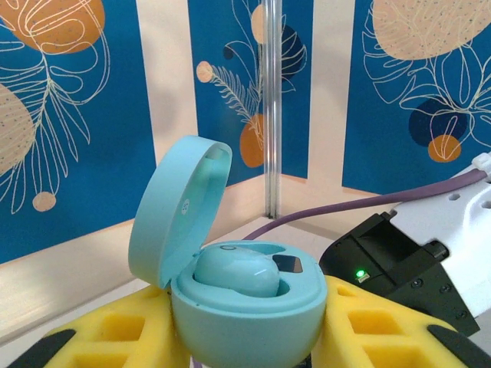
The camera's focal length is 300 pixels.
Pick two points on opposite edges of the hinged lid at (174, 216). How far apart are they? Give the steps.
True size ≈ 4.0 cm
Endpoints: (149, 282), (205, 138)
Apparent size = √((205 - 149)² + (282 - 138)²) = 155 px
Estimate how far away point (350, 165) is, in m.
0.808
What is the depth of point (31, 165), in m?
0.512
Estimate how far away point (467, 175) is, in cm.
18.1
